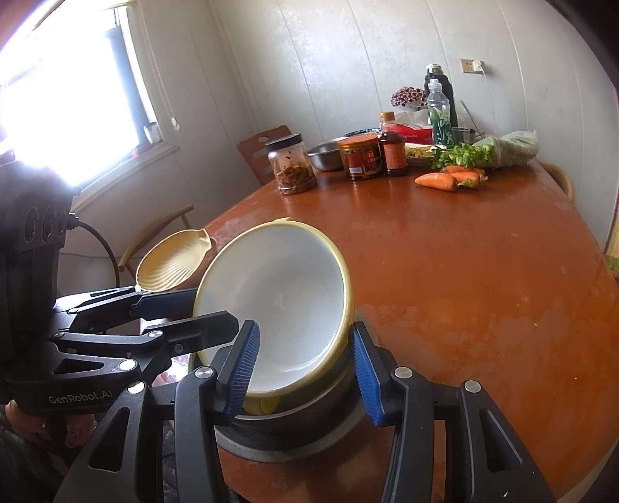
Taking the steel dish at column 294, row 430 as the reference, the point at column 339, row 207 is farther away by 13 inches.
The yellow shell-shaped plate at column 174, row 263 is farther from the camera than the white bowl at column 279, row 294 by 8 inches.
In this image, the depth of the point at column 342, row 115 is roughly 45 inches.
Measured from the camera, the point at column 248, row 213 is 22 inches away.
From the white bowl at column 279, row 294 to the point at column 339, row 207 it is 12 inches.
The z-distance from the camera to the point at column 162, row 127 is 37 inches.
The point at column 471, row 309 appears at a camera distance of 8 inches.
